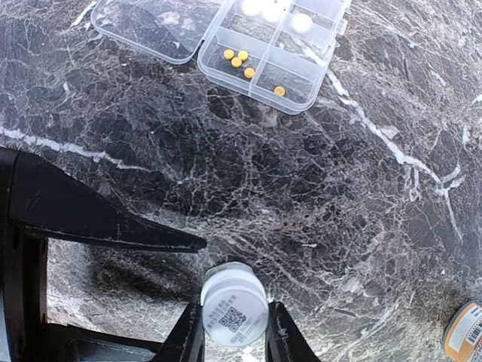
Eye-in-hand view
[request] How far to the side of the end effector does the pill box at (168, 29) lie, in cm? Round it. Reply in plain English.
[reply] The sideways correction needed to align the end effector with the pill box at (168, 29) is 4 centimeters left.
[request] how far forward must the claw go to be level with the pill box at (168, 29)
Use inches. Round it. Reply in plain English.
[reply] The gripper's remaining advance to be level with the pill box at (168, 29) is 4 inches.
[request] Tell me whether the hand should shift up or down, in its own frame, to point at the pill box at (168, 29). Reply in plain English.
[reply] To aim directly at the pill box at (168, 29), the end effector must shift, in its own frame, up.
